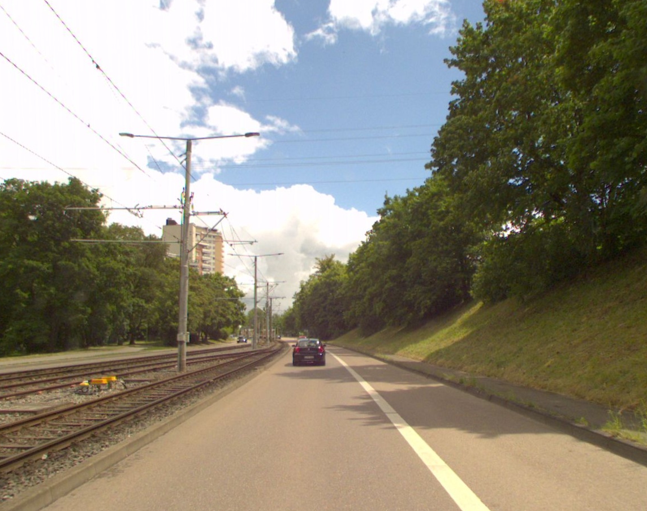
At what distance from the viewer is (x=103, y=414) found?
1115 centimetres

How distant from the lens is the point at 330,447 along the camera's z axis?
7.26 meters

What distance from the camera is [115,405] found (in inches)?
488

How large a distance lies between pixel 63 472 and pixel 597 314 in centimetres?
1623

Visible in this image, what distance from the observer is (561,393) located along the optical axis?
462 inches

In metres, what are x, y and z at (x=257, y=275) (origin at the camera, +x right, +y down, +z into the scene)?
(-7.66, 2.51, 63.63)

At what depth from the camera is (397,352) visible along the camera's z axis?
3719 centimetres

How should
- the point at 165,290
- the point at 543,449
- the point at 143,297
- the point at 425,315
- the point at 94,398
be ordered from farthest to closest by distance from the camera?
the point at 143,297
the point at 165,290
the point at 425,315
the point at 94,398
the point at 543,449

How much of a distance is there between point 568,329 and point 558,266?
11.8 metres

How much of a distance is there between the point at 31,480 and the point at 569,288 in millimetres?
24249

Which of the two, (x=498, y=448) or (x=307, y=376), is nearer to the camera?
(x=498, y=448)

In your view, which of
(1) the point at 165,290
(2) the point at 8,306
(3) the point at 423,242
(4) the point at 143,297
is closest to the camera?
(3) the point at 423,242

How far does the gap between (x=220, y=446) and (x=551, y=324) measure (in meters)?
15.1

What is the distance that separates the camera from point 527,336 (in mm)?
19286

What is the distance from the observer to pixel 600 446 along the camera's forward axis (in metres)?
6.97

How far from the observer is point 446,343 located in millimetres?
29800

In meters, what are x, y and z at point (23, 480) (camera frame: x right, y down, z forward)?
(-3.09, 2.29, 5.37)

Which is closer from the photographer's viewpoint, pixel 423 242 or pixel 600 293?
pixel 600 293

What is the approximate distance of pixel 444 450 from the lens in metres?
6.97

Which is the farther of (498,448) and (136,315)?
(136,315)

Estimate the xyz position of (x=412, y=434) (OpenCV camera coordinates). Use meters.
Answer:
(1.37, 2.70, 8.05)

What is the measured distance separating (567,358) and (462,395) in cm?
302

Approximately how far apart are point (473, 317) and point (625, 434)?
93.6ft
